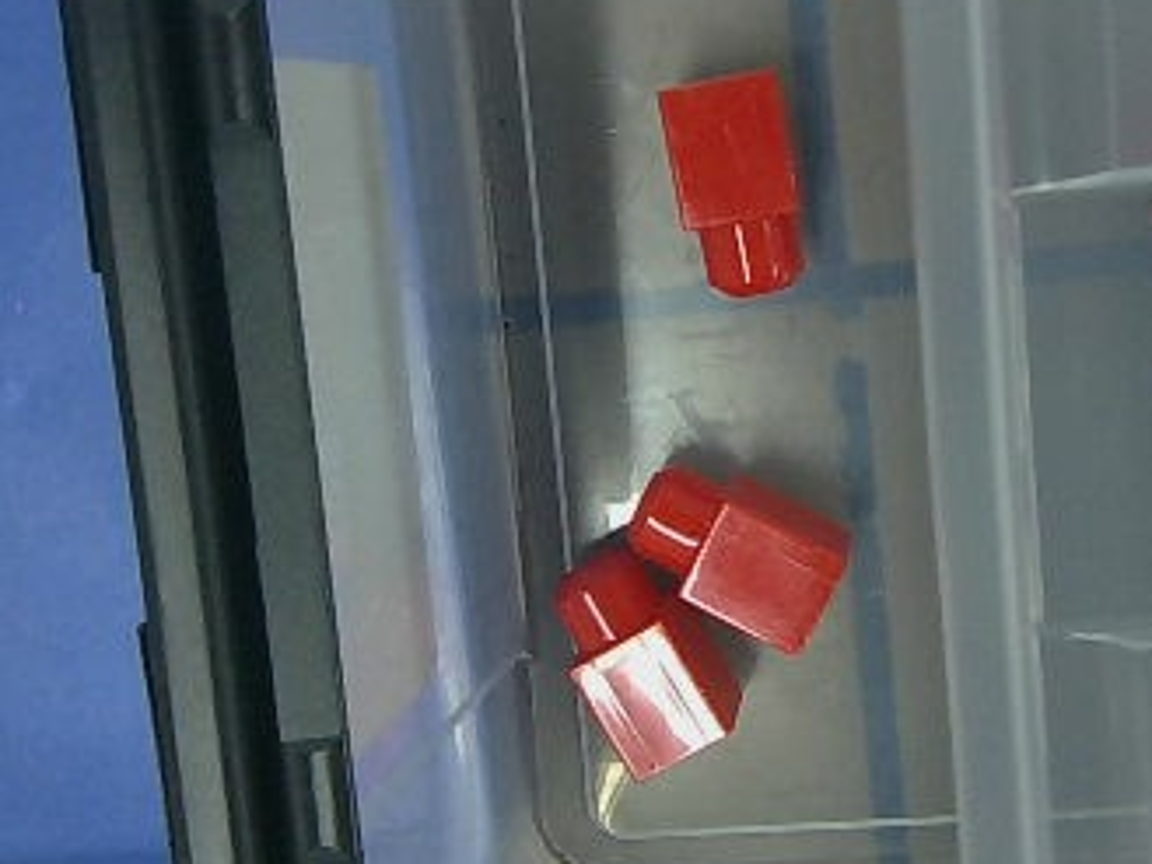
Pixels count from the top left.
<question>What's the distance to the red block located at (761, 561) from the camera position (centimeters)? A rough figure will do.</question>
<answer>42 cm</answer>
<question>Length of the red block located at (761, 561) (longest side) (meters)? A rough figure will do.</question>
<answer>0.06 m</answer>
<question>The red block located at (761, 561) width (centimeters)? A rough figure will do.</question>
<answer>4 cm</answer>
